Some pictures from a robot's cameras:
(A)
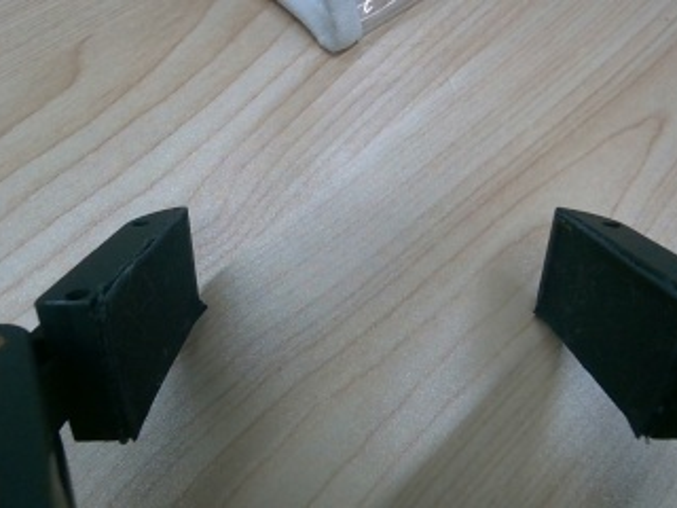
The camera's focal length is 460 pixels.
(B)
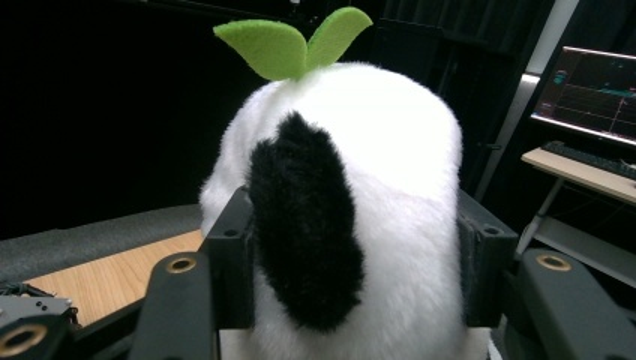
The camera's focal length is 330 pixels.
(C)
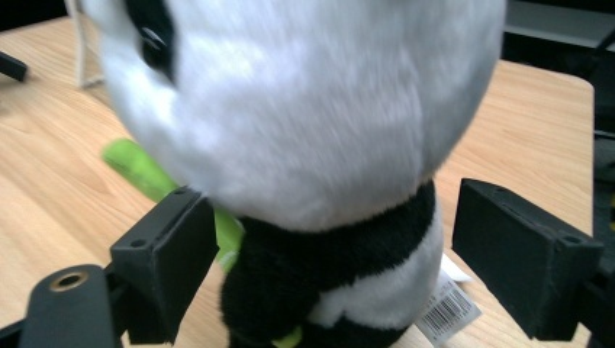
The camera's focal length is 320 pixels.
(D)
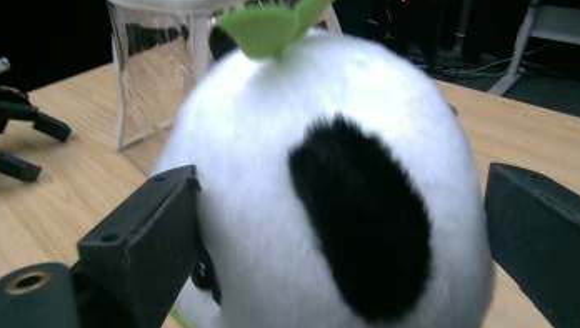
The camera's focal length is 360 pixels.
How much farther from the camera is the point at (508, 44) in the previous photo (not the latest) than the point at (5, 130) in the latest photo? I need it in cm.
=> 131.1
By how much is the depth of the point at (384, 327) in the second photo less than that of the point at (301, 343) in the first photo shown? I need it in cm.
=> 3.2
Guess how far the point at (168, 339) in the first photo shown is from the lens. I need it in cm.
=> 8.0
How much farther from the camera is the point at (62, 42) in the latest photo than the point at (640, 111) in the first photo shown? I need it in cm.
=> 122.9
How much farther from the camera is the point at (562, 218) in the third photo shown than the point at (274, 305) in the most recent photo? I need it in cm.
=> 15.2
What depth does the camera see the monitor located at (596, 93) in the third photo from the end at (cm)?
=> 140.8
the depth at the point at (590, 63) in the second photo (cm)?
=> 140.6
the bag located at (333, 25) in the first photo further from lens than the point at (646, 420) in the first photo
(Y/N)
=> Y
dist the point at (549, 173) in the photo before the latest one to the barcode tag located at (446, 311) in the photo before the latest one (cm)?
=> 19.6
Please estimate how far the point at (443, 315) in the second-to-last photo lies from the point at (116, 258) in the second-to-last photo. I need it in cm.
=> 17.3
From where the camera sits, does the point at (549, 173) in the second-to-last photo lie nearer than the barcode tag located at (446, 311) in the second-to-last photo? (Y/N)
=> N
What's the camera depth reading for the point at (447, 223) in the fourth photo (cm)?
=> 8.2
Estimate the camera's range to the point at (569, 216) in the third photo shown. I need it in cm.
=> 24.8
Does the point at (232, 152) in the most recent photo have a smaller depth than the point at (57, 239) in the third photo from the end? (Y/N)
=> Y
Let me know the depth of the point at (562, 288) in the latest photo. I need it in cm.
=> 6.7
